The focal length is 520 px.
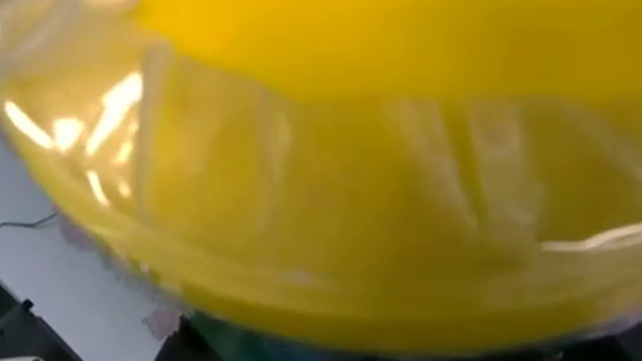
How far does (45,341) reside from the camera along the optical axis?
0.434m

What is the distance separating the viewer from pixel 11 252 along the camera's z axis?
1.466 metres

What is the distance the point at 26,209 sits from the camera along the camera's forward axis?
4.955ft

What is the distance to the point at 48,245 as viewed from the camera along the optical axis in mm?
1457

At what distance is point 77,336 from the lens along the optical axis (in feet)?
4.277

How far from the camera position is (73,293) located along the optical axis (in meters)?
1.368
